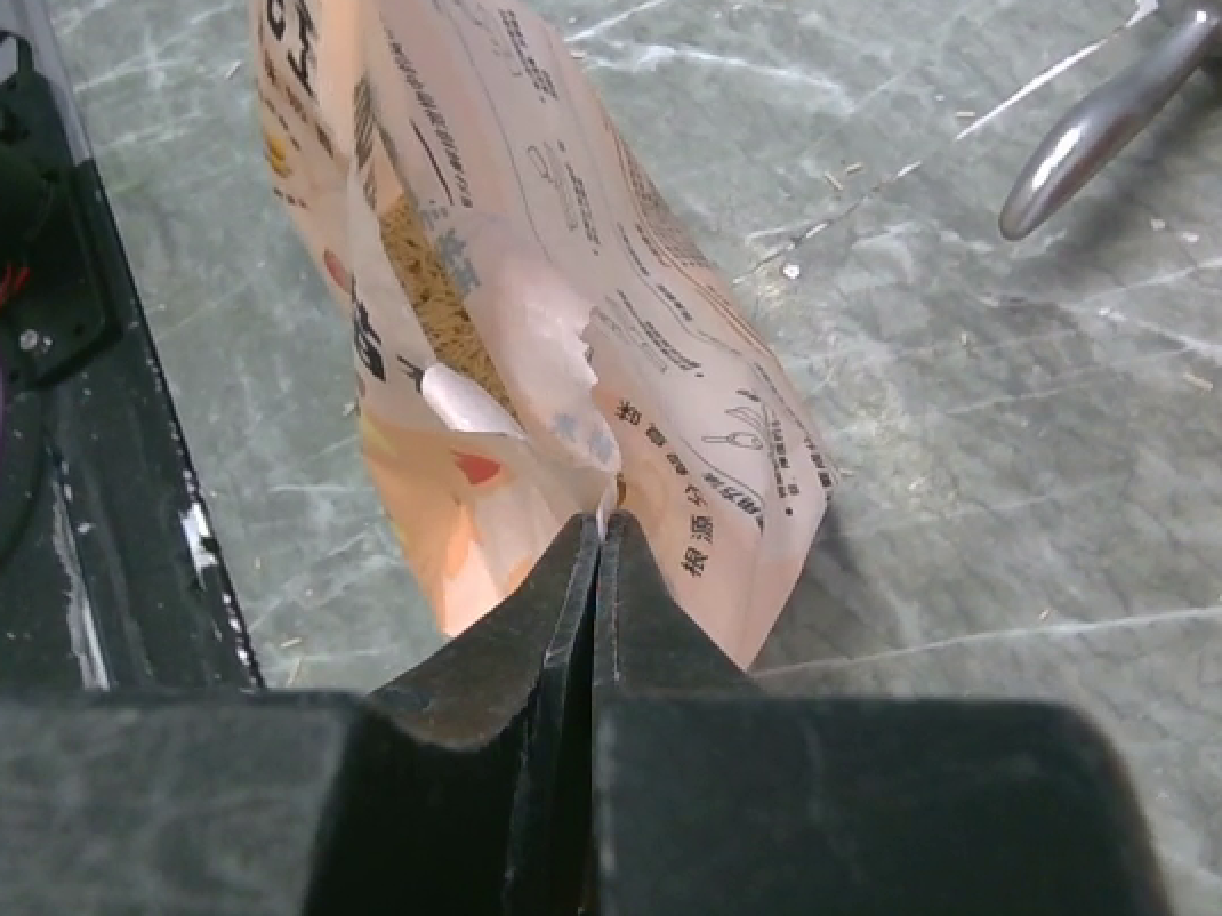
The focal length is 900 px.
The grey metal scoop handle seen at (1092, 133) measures 0.018 metres across.
